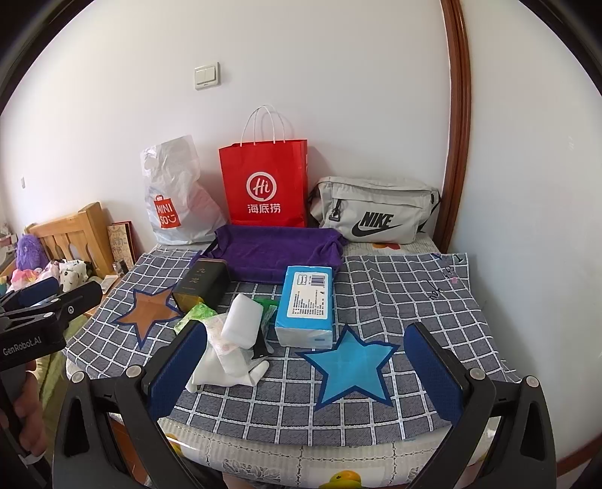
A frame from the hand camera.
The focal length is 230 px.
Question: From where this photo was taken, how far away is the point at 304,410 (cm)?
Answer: 27.3 cm.

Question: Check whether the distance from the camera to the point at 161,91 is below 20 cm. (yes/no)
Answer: No.

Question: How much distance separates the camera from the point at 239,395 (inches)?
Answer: 11.5 in.

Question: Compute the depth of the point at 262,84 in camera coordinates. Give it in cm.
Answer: 55.3 cm.

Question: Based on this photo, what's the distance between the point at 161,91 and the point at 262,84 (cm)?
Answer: 37.8 cm.

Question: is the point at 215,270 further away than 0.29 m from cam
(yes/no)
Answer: Yes.

